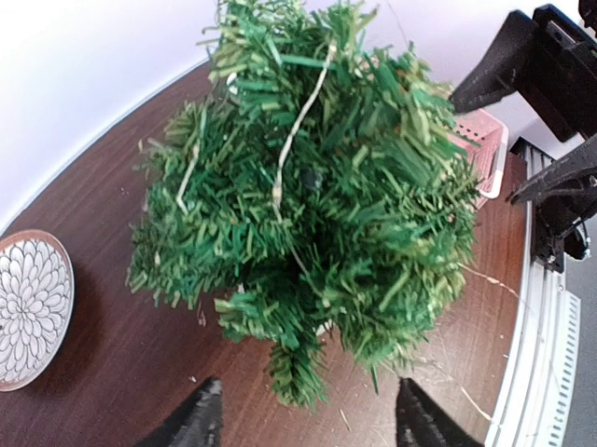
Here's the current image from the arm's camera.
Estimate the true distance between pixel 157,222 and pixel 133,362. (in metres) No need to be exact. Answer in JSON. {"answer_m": 0.23}
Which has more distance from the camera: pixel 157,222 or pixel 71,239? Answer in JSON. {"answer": "pixel 71,239"}
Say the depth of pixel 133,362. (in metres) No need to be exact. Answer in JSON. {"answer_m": 0.28}
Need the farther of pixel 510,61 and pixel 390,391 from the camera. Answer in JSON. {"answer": "pixel 390,391"}
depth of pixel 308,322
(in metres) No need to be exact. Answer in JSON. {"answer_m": 0.15}
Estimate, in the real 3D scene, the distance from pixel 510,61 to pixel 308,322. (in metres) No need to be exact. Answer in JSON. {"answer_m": 0.18}
